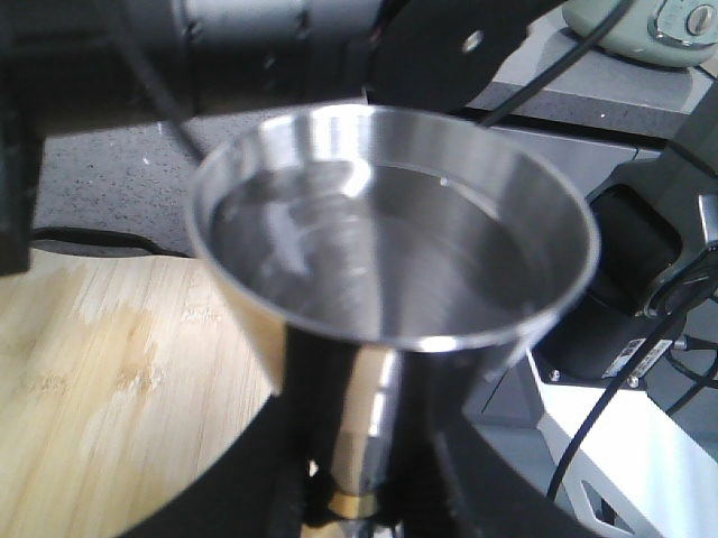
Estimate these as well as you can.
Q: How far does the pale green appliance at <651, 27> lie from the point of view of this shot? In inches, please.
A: 30.8
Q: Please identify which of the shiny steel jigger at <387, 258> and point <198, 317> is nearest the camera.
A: shiny steel jigger at <387, 258>
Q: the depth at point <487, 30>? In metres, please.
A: 0.212
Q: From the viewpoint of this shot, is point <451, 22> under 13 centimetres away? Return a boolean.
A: false
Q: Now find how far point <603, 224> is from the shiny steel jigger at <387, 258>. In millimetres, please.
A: 330
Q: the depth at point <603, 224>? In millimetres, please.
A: 395
